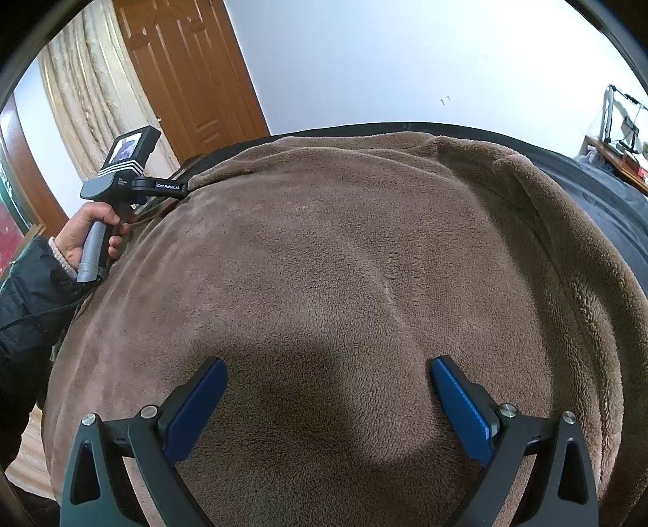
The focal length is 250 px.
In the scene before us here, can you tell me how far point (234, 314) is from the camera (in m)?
0.13

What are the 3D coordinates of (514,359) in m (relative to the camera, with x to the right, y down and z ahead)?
(0.085, 0.034, 0.088)

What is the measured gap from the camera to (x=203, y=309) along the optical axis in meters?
0.14

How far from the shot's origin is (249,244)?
0.16 meters

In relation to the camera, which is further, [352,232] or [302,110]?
[302,110]

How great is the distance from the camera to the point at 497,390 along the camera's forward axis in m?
0.08

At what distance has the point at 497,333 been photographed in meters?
0.10

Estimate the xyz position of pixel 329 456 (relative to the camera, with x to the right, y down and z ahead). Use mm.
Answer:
(0, 67, 82)

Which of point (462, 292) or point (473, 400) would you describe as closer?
point (473, 400)

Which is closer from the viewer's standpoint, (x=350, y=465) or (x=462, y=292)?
(x=350, y=465)

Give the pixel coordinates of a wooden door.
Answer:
(186,69)

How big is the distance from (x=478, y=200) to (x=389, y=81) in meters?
1.42

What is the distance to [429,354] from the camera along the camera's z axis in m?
0.10

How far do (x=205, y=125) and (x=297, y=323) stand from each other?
5.048 feet

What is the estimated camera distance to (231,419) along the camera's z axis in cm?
9.6

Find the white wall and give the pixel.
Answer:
(405, 53)

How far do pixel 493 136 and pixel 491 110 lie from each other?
1138 mm

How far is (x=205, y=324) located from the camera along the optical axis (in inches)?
5.11

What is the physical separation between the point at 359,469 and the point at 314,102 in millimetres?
1769
